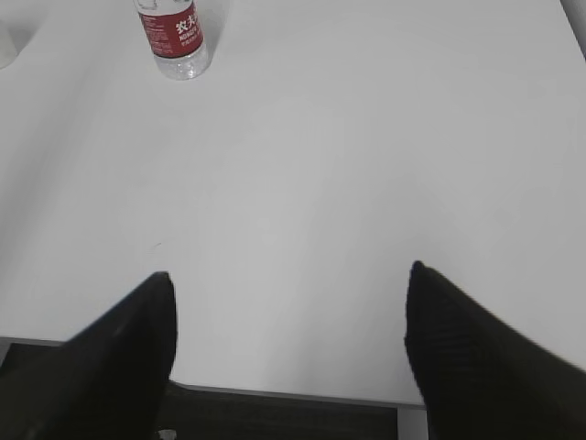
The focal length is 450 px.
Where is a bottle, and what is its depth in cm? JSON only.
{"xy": [171, 27], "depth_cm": 49.6}
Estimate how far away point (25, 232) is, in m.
0.438
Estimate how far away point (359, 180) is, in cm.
45.2
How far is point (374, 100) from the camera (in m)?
0.518
